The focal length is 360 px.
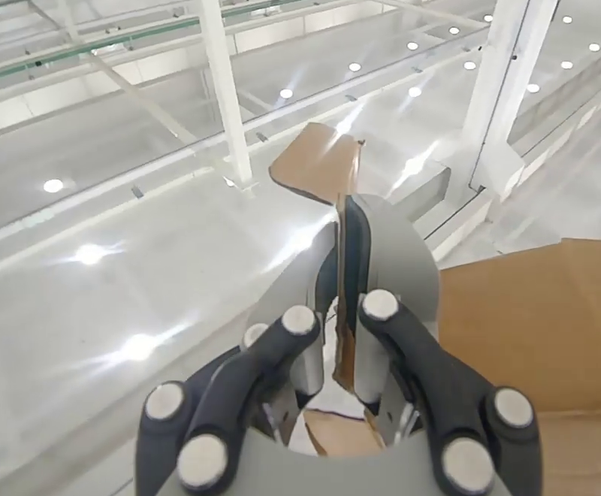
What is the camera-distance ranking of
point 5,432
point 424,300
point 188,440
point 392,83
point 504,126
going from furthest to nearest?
point 392,83, point 504,126, point 5,432, point 424,300, point 188,440

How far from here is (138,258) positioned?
173.18 inches

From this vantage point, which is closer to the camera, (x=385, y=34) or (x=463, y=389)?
(x=463, y=389)

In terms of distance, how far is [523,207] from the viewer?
476.0cm

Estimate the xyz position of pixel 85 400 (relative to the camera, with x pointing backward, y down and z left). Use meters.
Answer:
(-3.796, 1.531, 2.140)

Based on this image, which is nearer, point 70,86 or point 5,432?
point 5,432

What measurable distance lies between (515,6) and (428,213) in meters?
2.968

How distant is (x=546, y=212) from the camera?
456.6 cm

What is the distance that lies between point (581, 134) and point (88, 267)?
23.371ft

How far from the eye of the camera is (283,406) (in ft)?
0.280

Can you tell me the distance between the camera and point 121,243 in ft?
14.684

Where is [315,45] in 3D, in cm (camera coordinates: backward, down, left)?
(-597.4, -352.1, -32.6)

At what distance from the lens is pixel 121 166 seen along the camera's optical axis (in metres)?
4.961

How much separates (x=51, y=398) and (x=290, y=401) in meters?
4.689

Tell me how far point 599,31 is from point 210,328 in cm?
767.5

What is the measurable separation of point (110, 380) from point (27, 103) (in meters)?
3.848

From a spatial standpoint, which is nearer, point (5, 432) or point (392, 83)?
point (5, 432)

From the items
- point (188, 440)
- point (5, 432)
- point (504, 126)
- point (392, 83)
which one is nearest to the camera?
point (188, 440)

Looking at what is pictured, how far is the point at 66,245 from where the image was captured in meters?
4.452

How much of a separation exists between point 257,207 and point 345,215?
183.06 inches

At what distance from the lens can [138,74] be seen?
199.45 inches

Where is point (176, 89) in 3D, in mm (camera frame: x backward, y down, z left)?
(-5304, -2361, 1808)

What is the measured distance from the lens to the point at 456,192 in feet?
17.079
